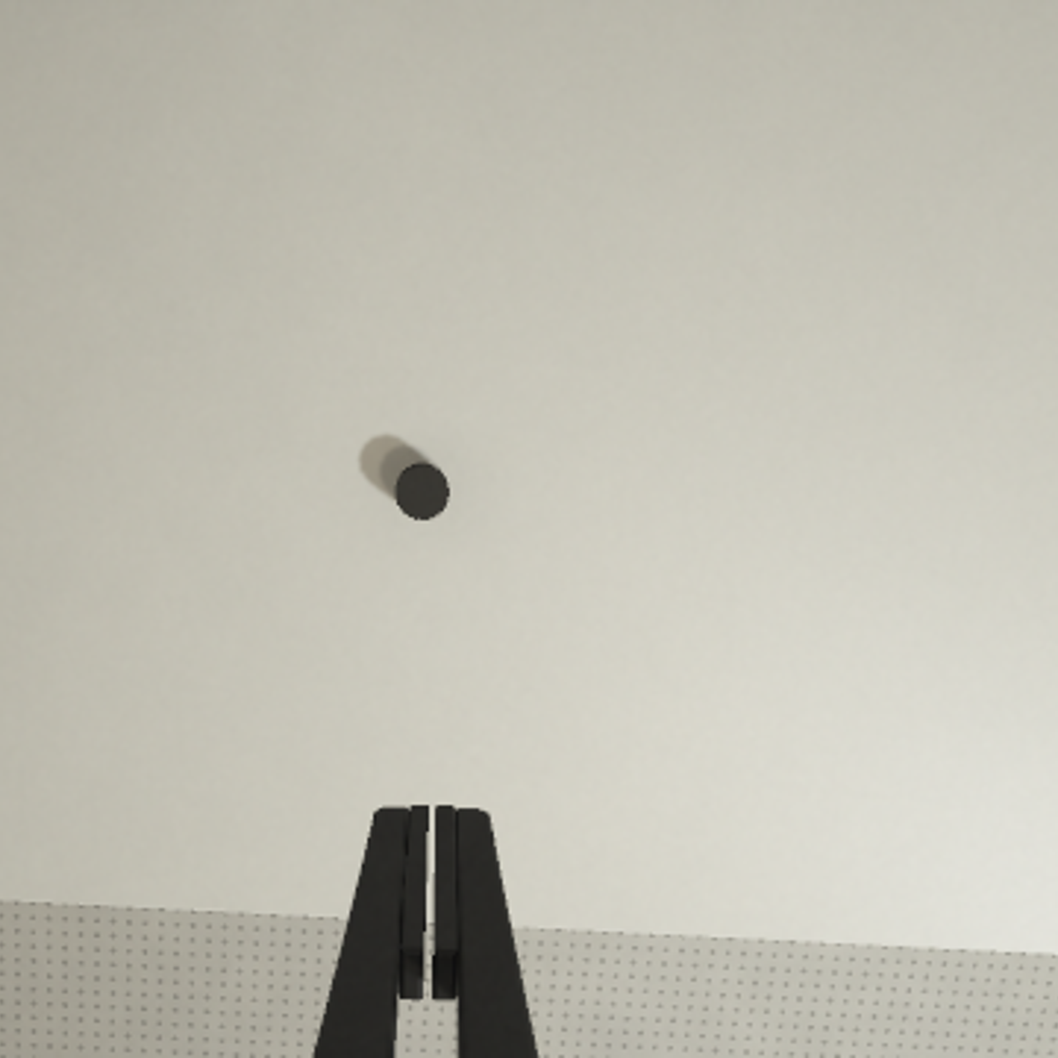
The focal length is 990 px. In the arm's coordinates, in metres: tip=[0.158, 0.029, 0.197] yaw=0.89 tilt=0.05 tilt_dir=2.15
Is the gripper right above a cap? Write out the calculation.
Cap: at (421, 492)
Where the gripper would land: (428, 505)
Gap right in the image ~ -0.003 m
Gap up in the image ~ 0.005 m
Image right, in the arm's axes = (cos(yaw), sin(yaw)) = (cos(0.89), sin(0.89)) = (0.629, 0.777)
Image up, in the arm's axes = (-sin(yaw), cos(yaw)) = (-0.777, 0.629)
Move = gap right * image right + gap up * image up = -0.003 * (0.629, 0.777) + 0.005 * (-0.777, 0.629) = (-0.006, 0.001) m
New position = tip + move = (0.158, 0.029) + (-0.006, 0.001) = (0.152, 0.030) m
Distance to move = sqrt((-0.006)**2 + 0.001**2) = 0.006 m
Lined up (within 0.02 m)? 0.006 < 0.02, so yes
